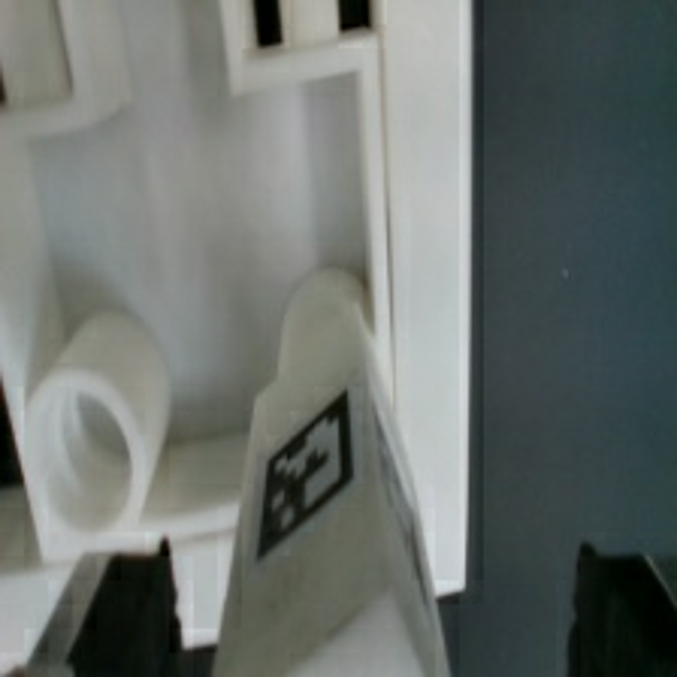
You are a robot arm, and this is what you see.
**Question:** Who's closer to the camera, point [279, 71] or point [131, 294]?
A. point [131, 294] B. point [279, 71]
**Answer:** B. point [279, 71]

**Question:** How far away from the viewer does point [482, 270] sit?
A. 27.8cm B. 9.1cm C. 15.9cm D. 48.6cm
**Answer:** C. 15.9cm

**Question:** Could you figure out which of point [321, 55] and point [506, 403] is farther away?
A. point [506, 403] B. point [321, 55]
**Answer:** A. point [506, 403]

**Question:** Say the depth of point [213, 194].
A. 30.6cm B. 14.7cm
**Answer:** B. 14.7cm

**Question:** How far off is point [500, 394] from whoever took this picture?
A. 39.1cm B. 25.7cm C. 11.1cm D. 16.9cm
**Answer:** D. 16.9cm

